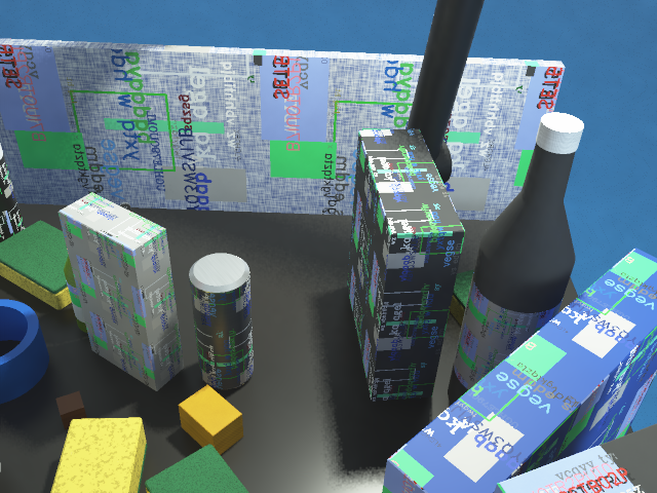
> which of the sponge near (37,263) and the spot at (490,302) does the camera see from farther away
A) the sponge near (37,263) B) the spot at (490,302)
A
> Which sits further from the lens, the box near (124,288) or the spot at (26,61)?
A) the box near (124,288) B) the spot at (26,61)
B
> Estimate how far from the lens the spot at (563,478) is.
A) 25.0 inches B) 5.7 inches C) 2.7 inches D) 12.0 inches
D
